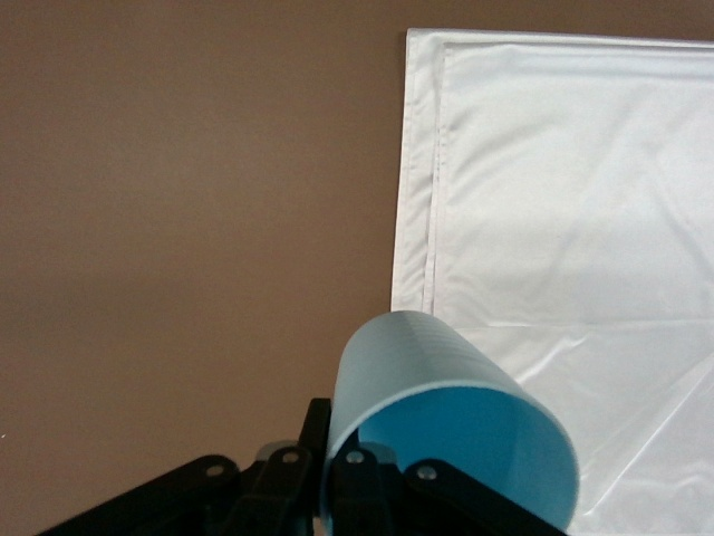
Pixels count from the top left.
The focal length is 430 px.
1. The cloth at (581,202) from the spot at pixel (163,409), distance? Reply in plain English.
0.62 m
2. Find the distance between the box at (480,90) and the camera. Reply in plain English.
I don't see the box anywhere in the frame.
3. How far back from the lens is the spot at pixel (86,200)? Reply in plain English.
0.53 m from the camera.
